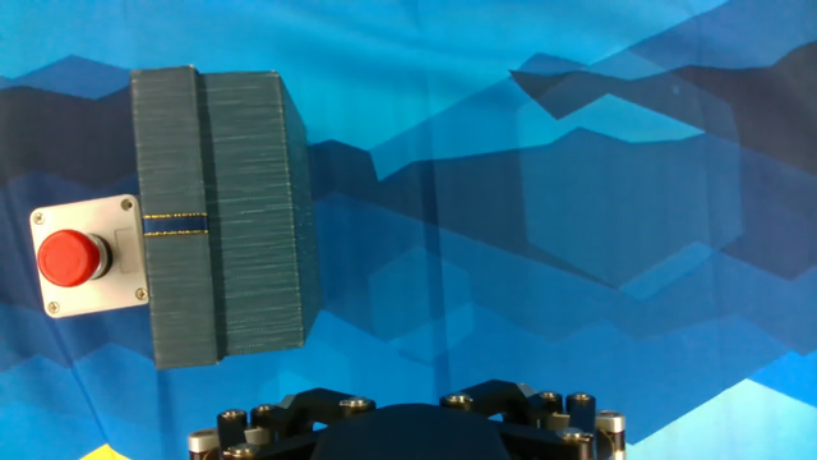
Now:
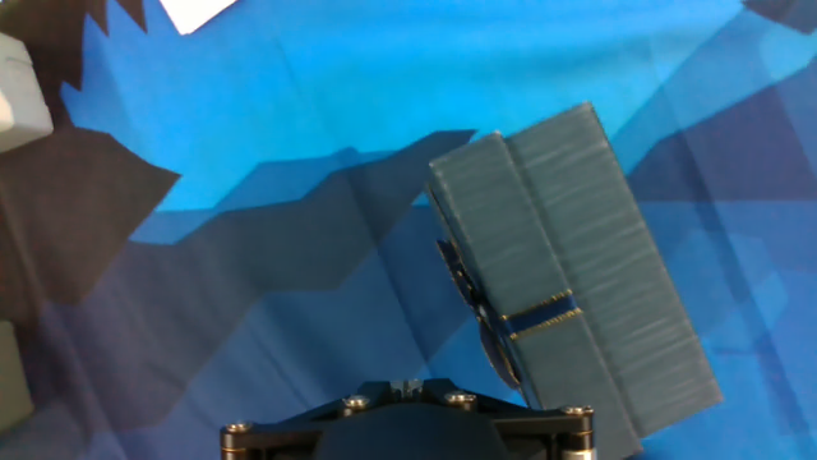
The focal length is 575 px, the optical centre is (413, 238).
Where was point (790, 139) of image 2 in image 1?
[516, 201]
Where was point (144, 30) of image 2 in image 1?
out of view
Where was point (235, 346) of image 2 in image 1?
out of view
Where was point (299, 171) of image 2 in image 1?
[100, 74]
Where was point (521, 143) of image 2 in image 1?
[210, 83]
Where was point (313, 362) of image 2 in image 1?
hidden
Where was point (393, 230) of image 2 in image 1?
hidden
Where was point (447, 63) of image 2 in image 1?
[262, 32]
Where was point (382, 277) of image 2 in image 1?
hidden
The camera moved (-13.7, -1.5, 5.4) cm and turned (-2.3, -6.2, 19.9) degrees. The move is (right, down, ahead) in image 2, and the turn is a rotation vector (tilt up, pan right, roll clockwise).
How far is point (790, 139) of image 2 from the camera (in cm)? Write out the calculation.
Match in image 1: (516, 201)
Lens distortion: small
With the camera's turn undone = (516, 201) rotated by (2.3, 6.2, -19.9) degrees = (558, 132)
Shift in x = 558 − 790 = -232 px
Pixels from centre = 558 − 413 = 145 px
Depth = (focal length × move right − pixels from centre × move ahead) ÷ shift = (575 × (-13.7) − 145 × 5.4) ÷ (-232) = (-7877.5 − 783) ÷ (-232) = -8660.5 ÷ (-232) = 37.3 cm
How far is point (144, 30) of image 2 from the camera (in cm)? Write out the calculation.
Match in image 1: out of view, so can't triangulate
Depth ≈ 39.7 cm
